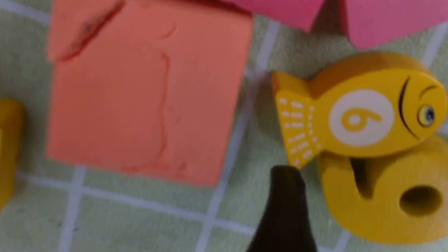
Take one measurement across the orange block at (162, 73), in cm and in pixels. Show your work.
Physical size: about 3.3 cm
Endpoints: (47, 53), (240, 87)
Apparent size = sqrt((240 - 47)^2 + (87 - 53)^2) = 196 px
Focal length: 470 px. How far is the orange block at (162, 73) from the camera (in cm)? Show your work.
Distance from the camera = focal length * physical size / apparent size = 470 * 3.3 / 196 = 7.9 cm
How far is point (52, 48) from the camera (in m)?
0.08
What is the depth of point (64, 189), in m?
0.13
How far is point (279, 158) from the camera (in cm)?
12.8
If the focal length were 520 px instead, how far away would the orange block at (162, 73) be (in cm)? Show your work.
Distance from the camera = focal length * physical size / apparent size = 520 * 3.3 / 196 = 8.8 cm
